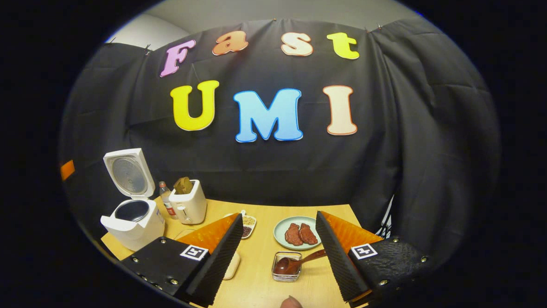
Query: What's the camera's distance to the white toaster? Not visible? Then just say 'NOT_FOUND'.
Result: In this image, the depth of the white toaster is roughly 51.2 centimeters.
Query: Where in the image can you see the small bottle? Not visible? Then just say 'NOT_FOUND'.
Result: (167, 205)
